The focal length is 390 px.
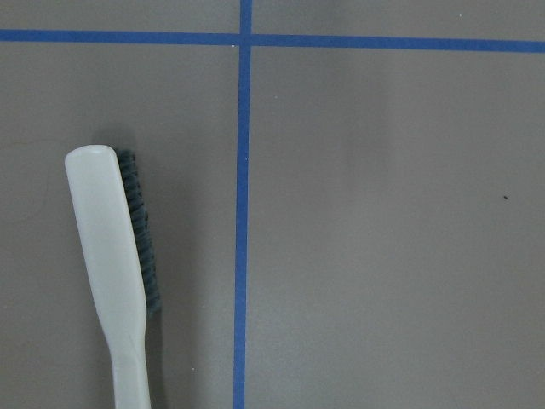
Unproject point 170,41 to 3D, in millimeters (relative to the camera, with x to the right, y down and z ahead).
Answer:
(-88, -139, 338)

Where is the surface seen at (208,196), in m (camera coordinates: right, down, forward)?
(-0.057, -0.006, 0.343)

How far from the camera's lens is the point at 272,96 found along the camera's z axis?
13.42 inches

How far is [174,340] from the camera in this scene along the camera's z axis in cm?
34.7

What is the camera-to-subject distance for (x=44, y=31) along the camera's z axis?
336 mm

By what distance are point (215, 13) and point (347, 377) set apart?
0.34 meters

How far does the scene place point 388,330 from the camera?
1.147 feet

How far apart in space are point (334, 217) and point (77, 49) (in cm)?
26.4

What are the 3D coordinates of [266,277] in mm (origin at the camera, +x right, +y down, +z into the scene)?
(-7, 65, 346)

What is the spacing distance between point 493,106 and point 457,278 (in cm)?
15.4

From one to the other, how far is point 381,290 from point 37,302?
0.30 meters

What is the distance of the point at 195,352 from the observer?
1.140ft

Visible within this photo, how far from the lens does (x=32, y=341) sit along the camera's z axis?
1.134ft

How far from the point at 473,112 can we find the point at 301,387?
285mm

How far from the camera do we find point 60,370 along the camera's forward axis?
13.65 inches

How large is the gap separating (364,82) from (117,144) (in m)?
0.22

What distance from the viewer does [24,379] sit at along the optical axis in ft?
1.14

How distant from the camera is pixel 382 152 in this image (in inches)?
13.54
